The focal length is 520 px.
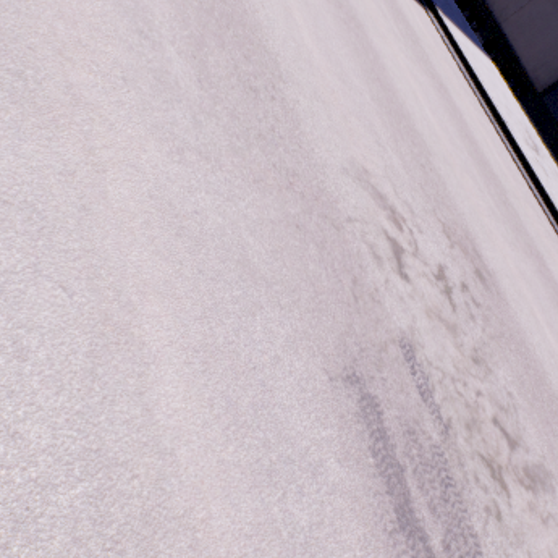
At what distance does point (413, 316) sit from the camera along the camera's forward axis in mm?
5507

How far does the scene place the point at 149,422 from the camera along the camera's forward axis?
2.92m

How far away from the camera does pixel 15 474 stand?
2.40 metres

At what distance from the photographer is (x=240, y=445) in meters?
3.21

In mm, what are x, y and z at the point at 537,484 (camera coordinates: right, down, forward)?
(2909, 2307, 5479)

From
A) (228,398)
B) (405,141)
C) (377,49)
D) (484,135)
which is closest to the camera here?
(228,398)

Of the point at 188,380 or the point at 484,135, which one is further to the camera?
the point at 484,135

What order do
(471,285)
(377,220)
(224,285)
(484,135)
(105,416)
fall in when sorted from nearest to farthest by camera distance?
(105,416), (224,285), (377,220), (471,285), (484,135)

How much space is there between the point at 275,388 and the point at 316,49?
5.79 m

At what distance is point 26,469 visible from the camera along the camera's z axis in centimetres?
244

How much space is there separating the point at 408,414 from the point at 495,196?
7756mm

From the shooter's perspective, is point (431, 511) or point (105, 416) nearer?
point (105, 416)

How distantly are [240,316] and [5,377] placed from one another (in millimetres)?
1563

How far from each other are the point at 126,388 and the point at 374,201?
4238 mm

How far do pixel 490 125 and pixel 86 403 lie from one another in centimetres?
1480

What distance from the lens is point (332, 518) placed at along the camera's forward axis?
3.38 meters

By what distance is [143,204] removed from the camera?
3.72 meters

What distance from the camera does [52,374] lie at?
107 inches

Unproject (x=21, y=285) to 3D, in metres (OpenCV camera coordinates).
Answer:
(-1.30, 0.03, 2.86)

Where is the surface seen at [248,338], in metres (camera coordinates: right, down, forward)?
(-0.20, 0.42, 3.72)

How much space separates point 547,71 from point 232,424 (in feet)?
94.4

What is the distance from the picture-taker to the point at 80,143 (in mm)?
3630

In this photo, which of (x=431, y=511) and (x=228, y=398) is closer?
(x=228, y=398)
